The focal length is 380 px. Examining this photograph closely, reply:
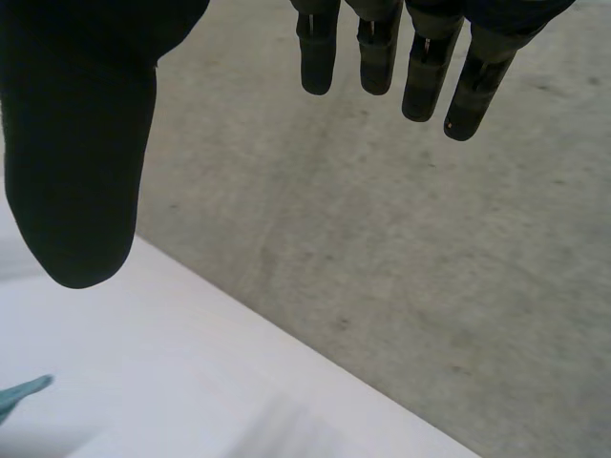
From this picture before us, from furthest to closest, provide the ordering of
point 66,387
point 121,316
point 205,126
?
point 205,126 > point 121,316 > point 66,387

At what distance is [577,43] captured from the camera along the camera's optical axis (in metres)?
0.55

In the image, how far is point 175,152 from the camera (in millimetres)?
784

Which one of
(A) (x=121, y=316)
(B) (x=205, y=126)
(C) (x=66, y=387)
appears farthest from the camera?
(B) (x=205, y=126)

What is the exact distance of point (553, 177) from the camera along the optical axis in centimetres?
56.4

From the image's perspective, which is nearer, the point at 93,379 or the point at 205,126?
the point at 93,379

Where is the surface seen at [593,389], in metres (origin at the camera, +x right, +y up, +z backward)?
(0.437, -0.246, -0.560)

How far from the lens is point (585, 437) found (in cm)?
56.6

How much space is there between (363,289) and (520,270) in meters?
0.25

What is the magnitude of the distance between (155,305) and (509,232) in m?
0.57

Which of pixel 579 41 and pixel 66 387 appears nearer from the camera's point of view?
pixel 66 387

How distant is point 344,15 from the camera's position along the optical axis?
655 millimetres

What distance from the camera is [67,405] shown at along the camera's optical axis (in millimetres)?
372

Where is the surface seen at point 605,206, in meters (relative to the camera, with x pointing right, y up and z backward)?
(0.444, 0.028, -0.545)

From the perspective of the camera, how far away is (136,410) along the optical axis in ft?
1.31

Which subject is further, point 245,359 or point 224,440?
point 245,359

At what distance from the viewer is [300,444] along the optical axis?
0.46 m

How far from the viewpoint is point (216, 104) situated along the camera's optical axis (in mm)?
747

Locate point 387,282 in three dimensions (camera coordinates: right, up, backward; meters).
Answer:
(0.147, -0.099, -0.652)

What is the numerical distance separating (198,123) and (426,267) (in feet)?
1.71

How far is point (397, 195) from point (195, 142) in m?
0.42

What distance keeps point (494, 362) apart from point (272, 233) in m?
0.44

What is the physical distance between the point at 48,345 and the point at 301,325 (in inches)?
16.00
